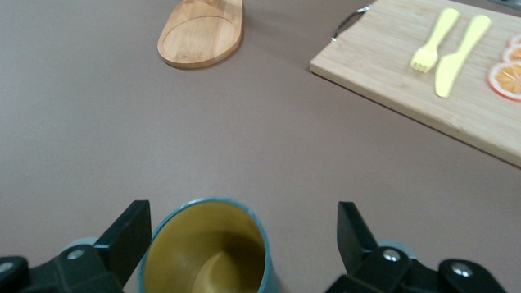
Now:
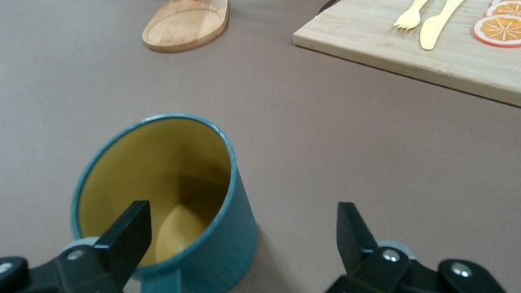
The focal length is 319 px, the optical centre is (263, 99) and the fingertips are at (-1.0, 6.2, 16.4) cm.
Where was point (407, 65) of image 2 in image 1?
[421, 113]
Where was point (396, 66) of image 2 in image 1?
[409, 112]
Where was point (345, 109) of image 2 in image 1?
[358, 156]
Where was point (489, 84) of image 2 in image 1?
[497, 145]
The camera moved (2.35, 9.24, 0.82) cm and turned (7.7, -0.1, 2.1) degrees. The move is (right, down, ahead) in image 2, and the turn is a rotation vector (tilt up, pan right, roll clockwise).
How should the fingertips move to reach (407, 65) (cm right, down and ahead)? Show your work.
Match in image 1: (421, 113)
Lens distortion: small
Without the rotation = (421, 113) rotated by (-7.7, 0.1, -2.1) degrees = (425, 151)
Parallax in y = 151 - 65 = 86 px
Pixels from centre = 151 - 99 = 52 px
Depth = (focal length * move down - pixels from centre * move ahead) / parallax = (319 * 9.24 - 52 * 0.82) / 86 = (2947.56 - 42.64) / 86 = 2904.92 / 86 = 33.8 cm
Right of the camera = (x - centre x) * depth / focal length = (407 - 263) * 33.8 / 319 = 15.3 cm
Down from the camera = (y - centre y) * depth / focal length = (65 - 99) * 33.8 / 319 = -3.6 cm
From the fingertips = (right, down, depth) - fingertips = (15.3, -3.6, 33.8) - (-1.0, 6.2, 16.4) = (16.3, -9.8, 17.4) cm
If I closed now, would that point be between the fingertips? no
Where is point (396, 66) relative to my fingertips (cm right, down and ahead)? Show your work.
Match in image 1: (409, 112)
Lens distortion: small
Without the rotation = (409, 112) rotated by (-7.7, 0.1, -2.1) degrees = (413, 150)
Parallax in y = 150 - 66 = 84 px
Pixels from centre = 150 - 99 = 51 px
Depth = (focal length * move down - pixels from centre * move ahead) / parallax = (319 * 9.24 - 51 * 0.82) / 84 = (2947.56 - 41.82) / 84 = 2905.74 / 84 = 34.6 cm
Right of the camera = (x - centre x) * depth / focal length = (396 - 263) * 34.6 / 319 = 14.4 cm
Down from the camera = (y - centre y) * depth / focal length = (66 - 99) * 34.6 / 319 = -3.6 cm
From the fingertips = (right, down, depth) - fingertips = (14.4, -3.6, 34.6) - (-1.0, 6.2, 16.4) = (15.4, -9.8, 18.2) cm
If I closed now, would that point be between the fingertips? no
